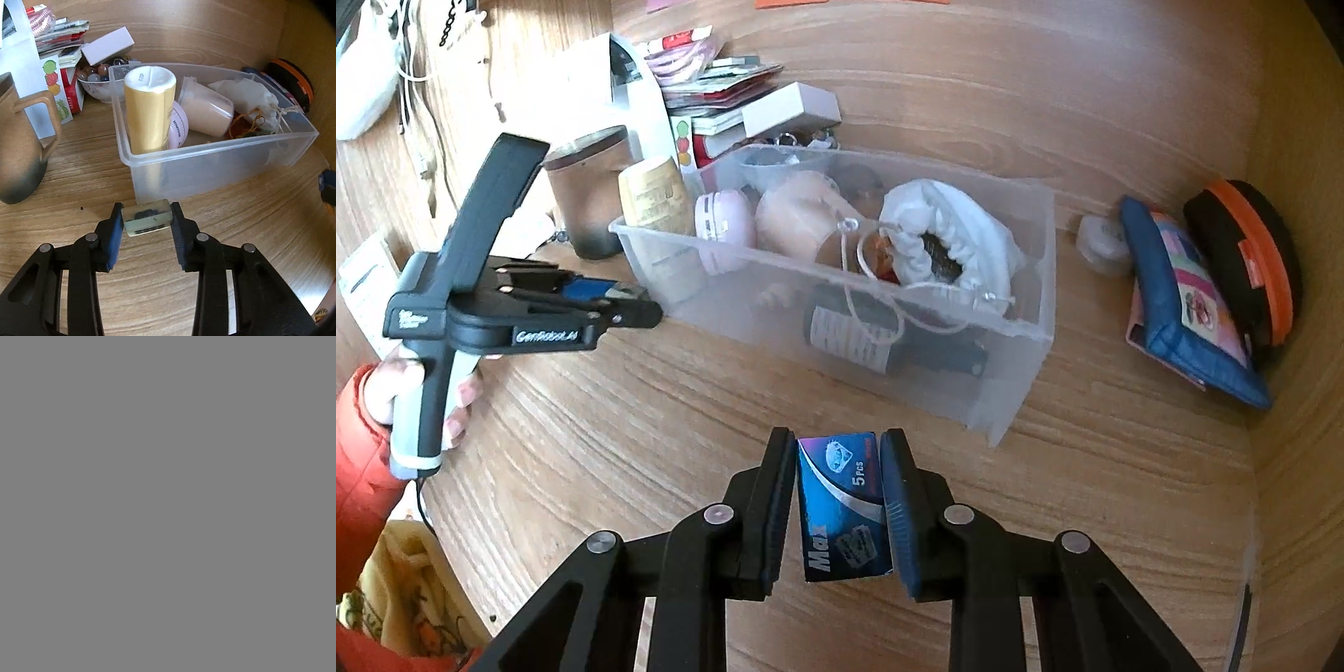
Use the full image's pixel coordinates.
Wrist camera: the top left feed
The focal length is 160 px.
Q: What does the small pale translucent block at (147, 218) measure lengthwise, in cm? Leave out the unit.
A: 3
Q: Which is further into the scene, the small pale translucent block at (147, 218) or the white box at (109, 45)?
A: white box
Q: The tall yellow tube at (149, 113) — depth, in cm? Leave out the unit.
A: 7
